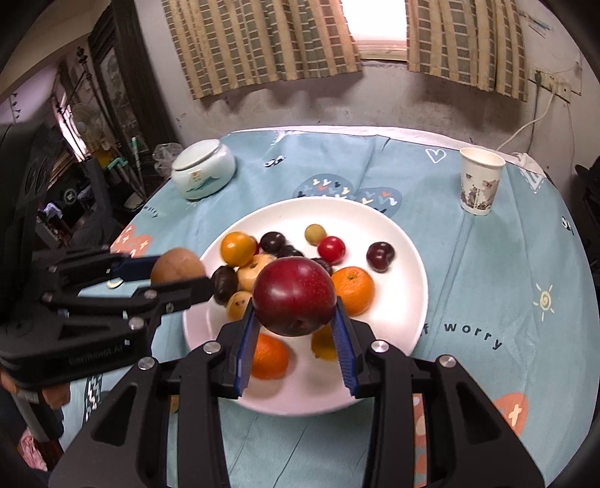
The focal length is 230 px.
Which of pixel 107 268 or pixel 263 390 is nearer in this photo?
pixel 107 268

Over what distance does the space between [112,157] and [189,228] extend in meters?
2.070

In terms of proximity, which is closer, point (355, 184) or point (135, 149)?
point (355, 184)

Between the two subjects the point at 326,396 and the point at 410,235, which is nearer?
the point at 326,396

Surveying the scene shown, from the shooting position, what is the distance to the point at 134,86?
902 mm

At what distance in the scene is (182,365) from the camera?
0.209ft

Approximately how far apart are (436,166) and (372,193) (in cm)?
14.4

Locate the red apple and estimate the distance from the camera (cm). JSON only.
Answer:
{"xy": [294, 297], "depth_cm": 9.6}

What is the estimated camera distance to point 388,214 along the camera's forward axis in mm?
297

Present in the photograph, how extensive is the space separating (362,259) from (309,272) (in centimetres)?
16.5

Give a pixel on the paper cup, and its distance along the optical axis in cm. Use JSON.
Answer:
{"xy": [480, 186], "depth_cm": 22.6}

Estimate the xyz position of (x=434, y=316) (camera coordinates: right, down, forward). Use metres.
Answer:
(0.138, 0.071, 0.194)

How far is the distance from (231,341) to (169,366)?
0.092ft

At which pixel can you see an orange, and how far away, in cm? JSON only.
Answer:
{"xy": [269, 357], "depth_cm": 16.7}

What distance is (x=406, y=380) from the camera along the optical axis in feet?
0.184

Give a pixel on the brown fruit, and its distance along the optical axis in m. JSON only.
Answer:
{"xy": [178, 269], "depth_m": 0.131}

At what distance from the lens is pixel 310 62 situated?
664 mm

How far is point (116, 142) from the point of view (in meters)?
1.329

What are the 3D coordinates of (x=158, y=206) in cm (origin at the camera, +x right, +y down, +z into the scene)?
(-30.6, -8.6, 43.8)

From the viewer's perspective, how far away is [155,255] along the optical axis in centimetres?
15.0

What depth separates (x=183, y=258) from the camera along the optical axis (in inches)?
5.43
